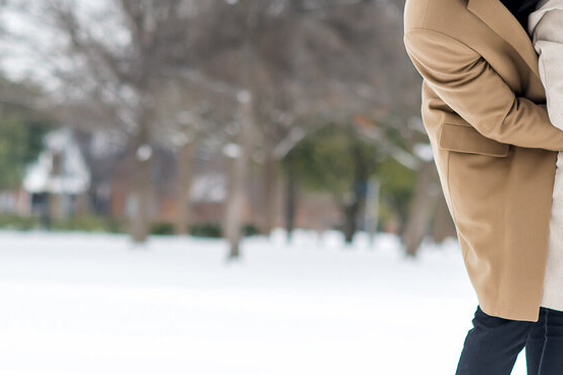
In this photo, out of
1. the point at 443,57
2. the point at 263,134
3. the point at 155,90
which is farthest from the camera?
the point at 263,134

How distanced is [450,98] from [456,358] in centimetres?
838

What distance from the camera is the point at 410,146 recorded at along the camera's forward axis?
47.8 m

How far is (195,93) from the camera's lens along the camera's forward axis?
4850 centimetres

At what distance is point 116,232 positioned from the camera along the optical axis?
61036 millimetres

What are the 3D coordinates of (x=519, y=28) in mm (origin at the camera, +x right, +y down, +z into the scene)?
(600, -401, 5456)

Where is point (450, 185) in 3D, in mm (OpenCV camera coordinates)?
(447, -4, 5730)

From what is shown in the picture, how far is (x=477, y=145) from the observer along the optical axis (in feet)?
18.3

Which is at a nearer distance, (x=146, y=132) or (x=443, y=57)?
(x=443, y=57)

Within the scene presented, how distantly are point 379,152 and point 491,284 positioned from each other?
58300mm

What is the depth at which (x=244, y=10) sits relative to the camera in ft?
124

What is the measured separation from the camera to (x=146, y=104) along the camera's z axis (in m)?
42.1

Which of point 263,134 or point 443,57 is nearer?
point 443,57

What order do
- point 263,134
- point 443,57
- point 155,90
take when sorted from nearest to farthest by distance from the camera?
point 443,57
point 155,90
point 263,134

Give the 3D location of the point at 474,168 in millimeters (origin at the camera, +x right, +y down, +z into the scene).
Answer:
(503, -49, 5634)

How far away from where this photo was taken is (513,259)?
5464 millimetres

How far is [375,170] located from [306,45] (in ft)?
88.3

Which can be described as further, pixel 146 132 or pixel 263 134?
pixel 263 134

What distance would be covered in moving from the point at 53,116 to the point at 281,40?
32898 millimetres

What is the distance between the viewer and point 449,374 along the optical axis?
12.0 m

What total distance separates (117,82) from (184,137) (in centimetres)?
1334

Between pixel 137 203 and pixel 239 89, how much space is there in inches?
157

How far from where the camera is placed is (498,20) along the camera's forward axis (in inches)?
213
